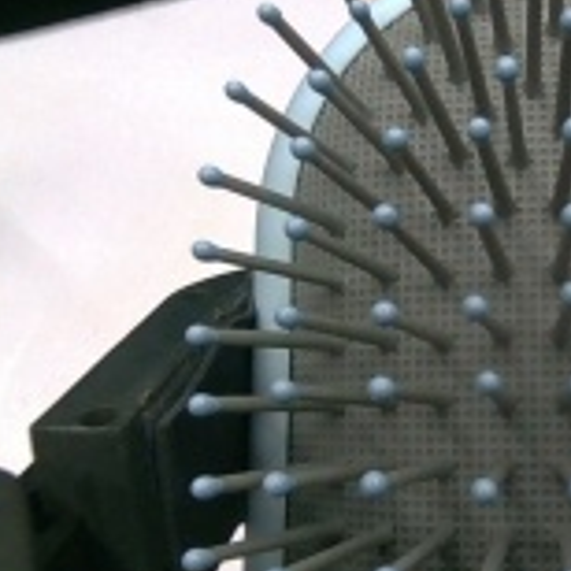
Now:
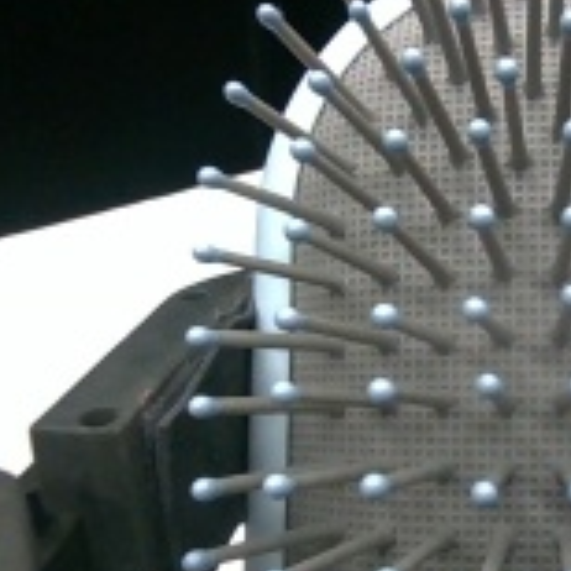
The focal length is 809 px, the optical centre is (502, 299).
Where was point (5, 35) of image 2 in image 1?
out of view
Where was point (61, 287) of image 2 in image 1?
[55, 113]
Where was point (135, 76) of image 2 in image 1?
out of view
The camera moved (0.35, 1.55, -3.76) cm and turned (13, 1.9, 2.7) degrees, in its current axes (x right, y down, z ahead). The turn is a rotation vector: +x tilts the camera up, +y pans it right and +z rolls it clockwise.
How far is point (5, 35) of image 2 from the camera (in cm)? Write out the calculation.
Match in image 1: out of view, so can't triangulate
Depth by eye ≈ 107.1 cm
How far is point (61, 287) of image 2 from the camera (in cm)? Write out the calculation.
Match in image 1: (55, 113)
Lens distortion: small
Without the rotation = (55, 113) rotated by (-13, -1.9, -2.7) degrees = (26, 320)
Parallax in x = 26 - 61 = -35 px
Pixels from centre = 26 - 502 = -476 px
Depth = (focal length * move right - pixels from centre * move ahead) / parallax = (809 * 0.35 - (-476) * (-3.76)) / (-35) = (283.15 - 1789.76) / (-35) = -1506.61 / (-35) = 43.0 cm
